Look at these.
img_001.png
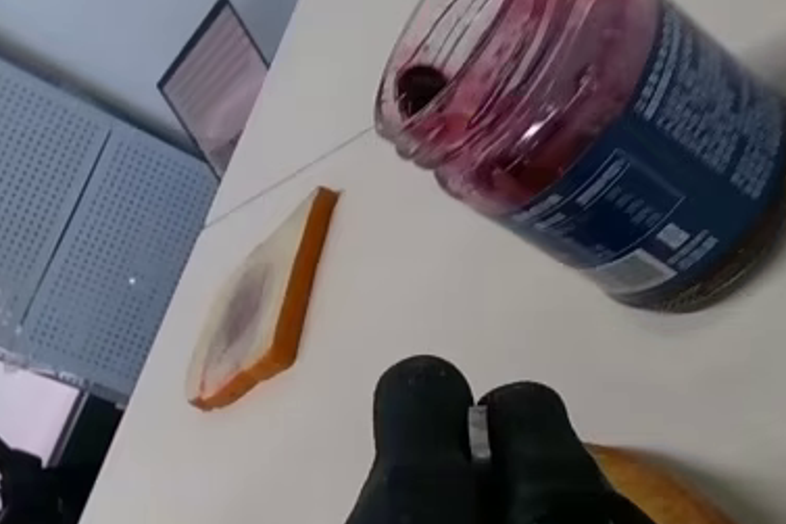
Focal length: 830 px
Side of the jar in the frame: right.
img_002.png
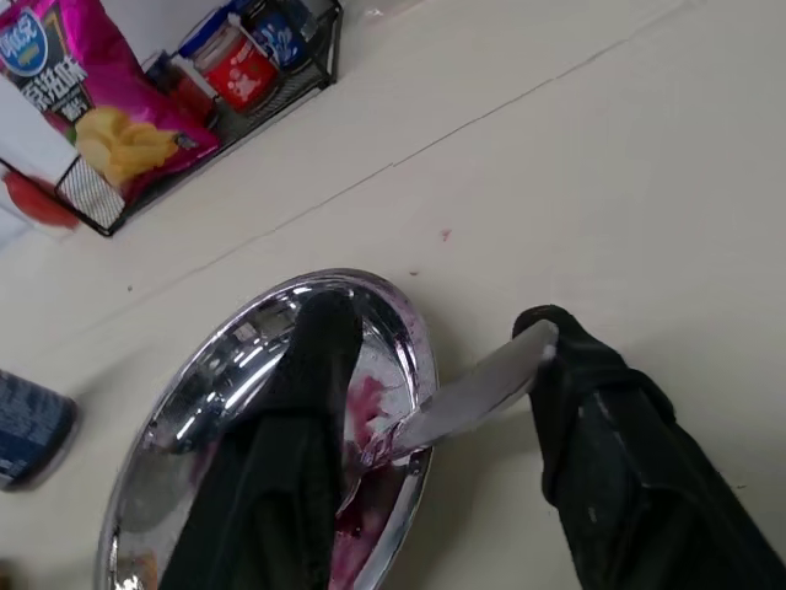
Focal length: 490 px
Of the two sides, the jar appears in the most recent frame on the left.
